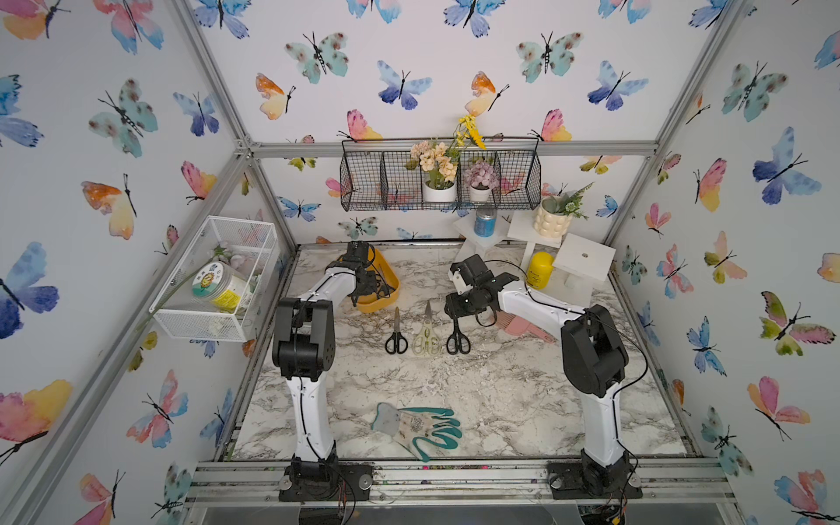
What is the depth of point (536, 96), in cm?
87.3
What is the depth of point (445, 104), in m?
0.897
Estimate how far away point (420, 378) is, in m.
0.918
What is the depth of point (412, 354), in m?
0.964
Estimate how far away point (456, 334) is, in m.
1.000
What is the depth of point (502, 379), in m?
0.916
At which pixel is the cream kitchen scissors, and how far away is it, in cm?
(427, 340), 98.3 cm
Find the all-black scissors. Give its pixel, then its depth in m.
(456, 342), 0.983 m
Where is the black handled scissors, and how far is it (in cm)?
(397, 342), 98.3 cm
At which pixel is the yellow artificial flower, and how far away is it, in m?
(470, 122), 0.835 m
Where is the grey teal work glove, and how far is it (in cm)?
(409, 425), 82.1 cm
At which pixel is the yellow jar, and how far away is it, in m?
(539, 274), 1.037 m
